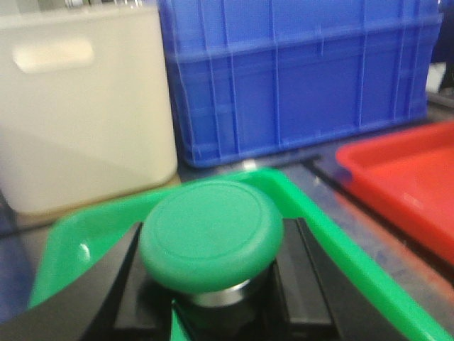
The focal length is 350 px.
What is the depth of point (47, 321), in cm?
6.4
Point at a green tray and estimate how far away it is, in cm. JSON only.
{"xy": [79, 239], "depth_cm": 37.5}
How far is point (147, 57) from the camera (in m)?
0.409
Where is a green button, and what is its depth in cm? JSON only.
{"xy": [211, 236], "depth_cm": 8.5}
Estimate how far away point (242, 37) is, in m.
0.460
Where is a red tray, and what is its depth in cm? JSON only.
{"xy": [402, 170], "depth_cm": 44.5}
